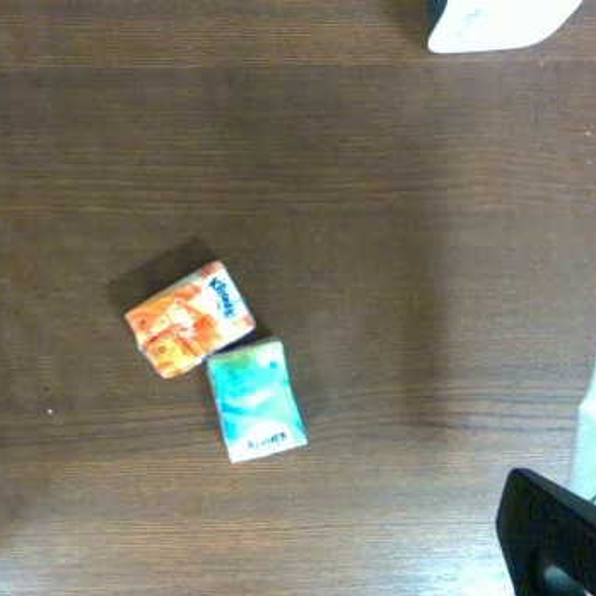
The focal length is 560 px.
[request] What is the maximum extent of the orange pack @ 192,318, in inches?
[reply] 2.9in
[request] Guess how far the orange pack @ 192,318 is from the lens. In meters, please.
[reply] 0.375m
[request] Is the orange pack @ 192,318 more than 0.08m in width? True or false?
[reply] False
